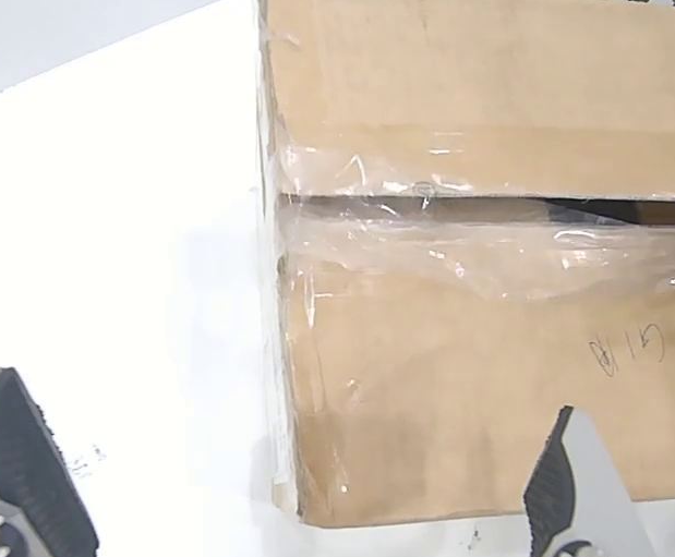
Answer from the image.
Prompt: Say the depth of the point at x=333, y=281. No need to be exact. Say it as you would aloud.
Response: Eight inches.

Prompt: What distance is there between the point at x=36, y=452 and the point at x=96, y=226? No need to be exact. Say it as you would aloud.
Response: Twelve inches.

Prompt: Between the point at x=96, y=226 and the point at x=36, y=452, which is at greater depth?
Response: The point at x=96, y=226.

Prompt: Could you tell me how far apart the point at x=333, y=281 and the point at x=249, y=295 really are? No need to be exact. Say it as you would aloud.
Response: Seven inches.

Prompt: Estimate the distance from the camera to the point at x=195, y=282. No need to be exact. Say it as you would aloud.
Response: Fifteen inches.

